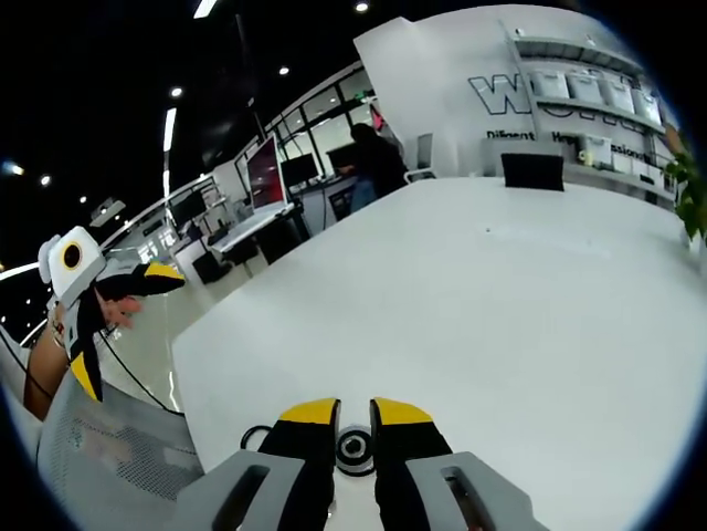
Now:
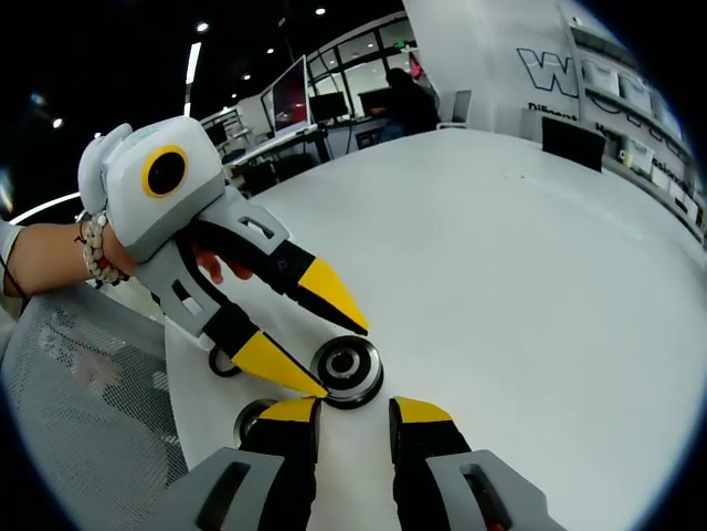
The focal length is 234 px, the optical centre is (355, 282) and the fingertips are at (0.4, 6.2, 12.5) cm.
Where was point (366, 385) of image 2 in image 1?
[367, 460]
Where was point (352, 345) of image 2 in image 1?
[359, 433]
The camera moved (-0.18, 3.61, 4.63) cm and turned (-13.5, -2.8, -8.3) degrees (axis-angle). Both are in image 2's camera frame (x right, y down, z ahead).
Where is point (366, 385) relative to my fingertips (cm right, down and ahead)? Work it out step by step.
Match in image 1: (367, 460)
Lens distortion: too large to triangulate
Depth by eye ≈ 11.5 cm
Right of the camera ≈ 0.6 cm
Down from the camera ≈ 5.4 cm
From the fingertips = (right, down, depth) - fingertips = (0.6, 5.4, 11.5) - (0.4, 6.2, 12.5) = (0.2, -0.8, -1.0) cm
Between the fingers? yes
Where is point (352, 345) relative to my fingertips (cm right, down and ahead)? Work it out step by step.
Match in image 1: (359, 433)
Lens distortion: too large to triangulate
Depth by eye ≈ 13.3 cm
Right of the camera = (x - centre x) * depth / focal length = (352 - 355) * 13.3 / 234 = -0.2 cm
Down from the camera = (y - centre y) * depth / focal length = (345 - 282) * 13.3 / 234 = 3.6 cm
From the fingertips = (right, down, depth) - fingertips = (-0.2, 3.6, 13.3) - (0.4, 6.2, 12.5) = (-0.6, -2.6, 0.8) cm
Between the fingers? no
